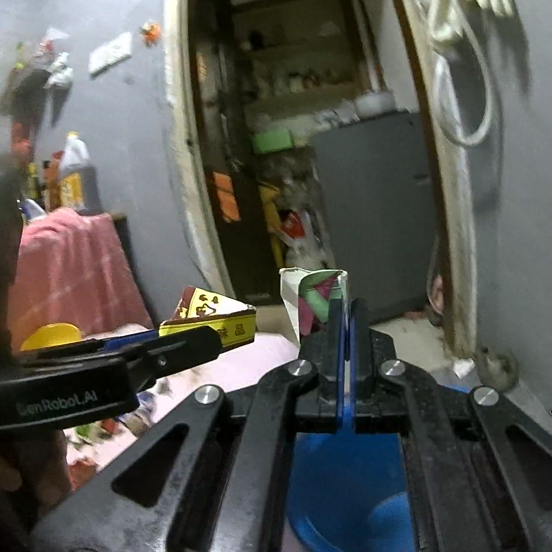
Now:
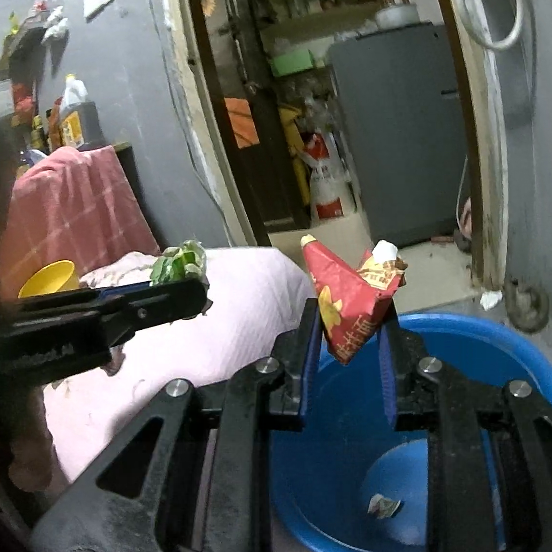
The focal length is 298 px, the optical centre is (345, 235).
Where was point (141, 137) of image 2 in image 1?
[137, 209]
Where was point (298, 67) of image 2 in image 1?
[278, 145]
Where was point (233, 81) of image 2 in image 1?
[217, 157]
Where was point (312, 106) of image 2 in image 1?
[290, 185]
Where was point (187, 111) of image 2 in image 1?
[183, 191]
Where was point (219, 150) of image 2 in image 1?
[211, 231]
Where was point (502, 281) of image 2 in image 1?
[473, 349]
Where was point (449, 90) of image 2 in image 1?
[422, 174]
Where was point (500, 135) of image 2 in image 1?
[468, 221]
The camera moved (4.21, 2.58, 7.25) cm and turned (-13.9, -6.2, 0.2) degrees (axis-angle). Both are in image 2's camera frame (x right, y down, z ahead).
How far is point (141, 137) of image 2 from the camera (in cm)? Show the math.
In image 1: (137, 209)
Lens distortion: too large to triangulate
Depth ≈ 63.2 cm
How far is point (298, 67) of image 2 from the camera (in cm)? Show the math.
In image 1: (278, 145)
Lens distortion: too large to triangulate
Depth ≈ 156.7 cm
